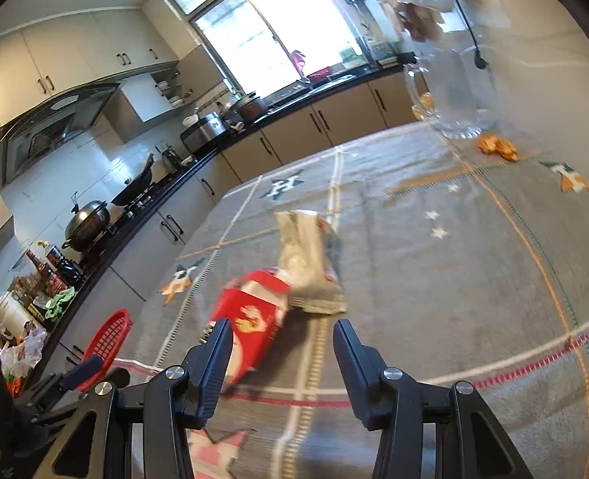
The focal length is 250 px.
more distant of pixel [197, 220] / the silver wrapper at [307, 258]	Pixel [197, 220].
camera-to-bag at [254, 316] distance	0.19 m.
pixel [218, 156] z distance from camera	1.65 m.
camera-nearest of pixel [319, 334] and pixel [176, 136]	Pixel [319, 334].
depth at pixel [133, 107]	1.29 m.
